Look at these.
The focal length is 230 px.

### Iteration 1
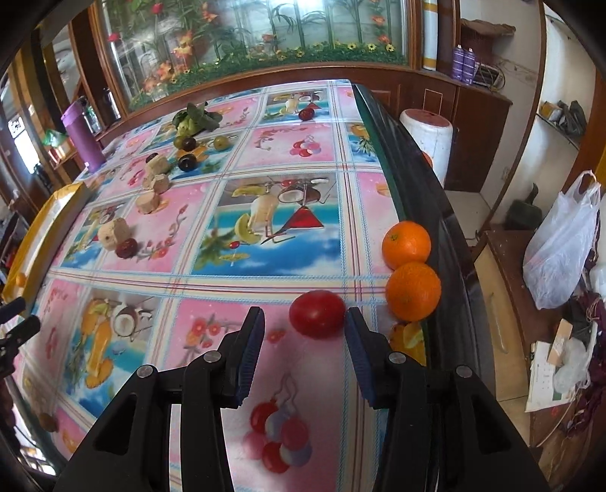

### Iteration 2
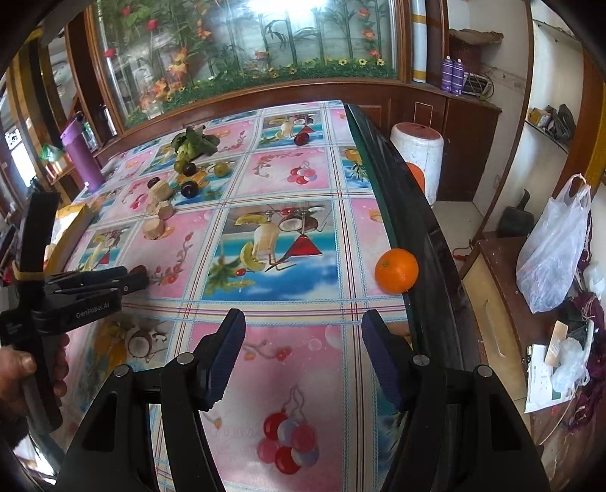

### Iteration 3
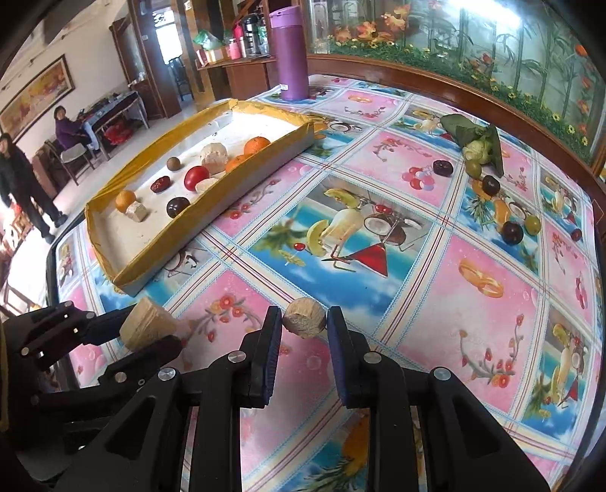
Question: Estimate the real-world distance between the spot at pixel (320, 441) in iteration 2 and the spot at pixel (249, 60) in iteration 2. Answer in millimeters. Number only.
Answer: 1443

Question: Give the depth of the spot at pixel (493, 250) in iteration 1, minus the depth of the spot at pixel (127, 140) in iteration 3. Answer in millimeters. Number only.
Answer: -2009

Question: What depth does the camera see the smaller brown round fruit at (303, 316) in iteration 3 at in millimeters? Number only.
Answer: 115

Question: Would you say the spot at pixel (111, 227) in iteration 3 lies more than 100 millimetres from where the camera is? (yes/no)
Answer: Yes

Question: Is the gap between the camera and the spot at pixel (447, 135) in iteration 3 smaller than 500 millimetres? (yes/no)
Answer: Yes

